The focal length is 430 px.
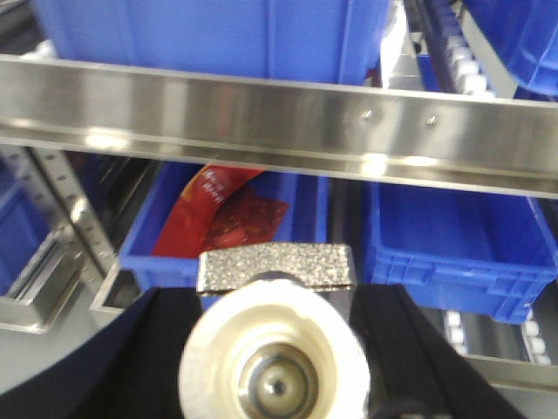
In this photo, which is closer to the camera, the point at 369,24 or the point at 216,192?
the point at 369,24

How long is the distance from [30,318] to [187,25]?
2.946 feet

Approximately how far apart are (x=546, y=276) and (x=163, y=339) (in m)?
0.85

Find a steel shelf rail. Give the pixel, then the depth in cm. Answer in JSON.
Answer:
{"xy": [287, 114], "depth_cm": 39.6}

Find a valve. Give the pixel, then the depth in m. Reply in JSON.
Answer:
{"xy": [277, 384], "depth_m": 0.098}

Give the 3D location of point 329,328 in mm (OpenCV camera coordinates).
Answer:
(14, 32, 99)

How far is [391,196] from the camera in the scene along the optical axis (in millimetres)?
969

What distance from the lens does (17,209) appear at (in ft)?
3.03

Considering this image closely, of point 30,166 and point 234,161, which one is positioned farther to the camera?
point 30,166

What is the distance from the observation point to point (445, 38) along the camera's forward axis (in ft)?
1.89

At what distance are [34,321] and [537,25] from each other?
3.636 feet

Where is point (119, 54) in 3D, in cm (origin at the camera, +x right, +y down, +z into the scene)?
(-14.9, -13.5, 42.9)

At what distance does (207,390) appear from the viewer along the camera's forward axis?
0.09 meters

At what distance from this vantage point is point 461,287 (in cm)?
81.3

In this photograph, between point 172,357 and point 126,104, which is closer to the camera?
point 172,357

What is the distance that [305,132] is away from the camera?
16.01 inches

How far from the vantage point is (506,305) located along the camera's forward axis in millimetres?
834

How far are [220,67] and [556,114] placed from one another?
1.017 feet

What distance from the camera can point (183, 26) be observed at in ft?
1.30
